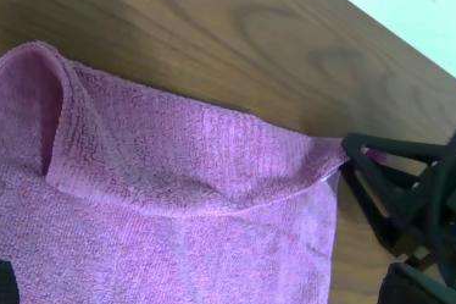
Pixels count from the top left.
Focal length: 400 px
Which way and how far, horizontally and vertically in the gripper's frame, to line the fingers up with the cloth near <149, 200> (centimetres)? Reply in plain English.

Move the gripper 2.5 centimetres to the left and 5.6 centimetres down.

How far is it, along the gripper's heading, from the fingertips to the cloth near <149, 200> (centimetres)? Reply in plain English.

Roughly 11.6 centimetres ahead of the tips.

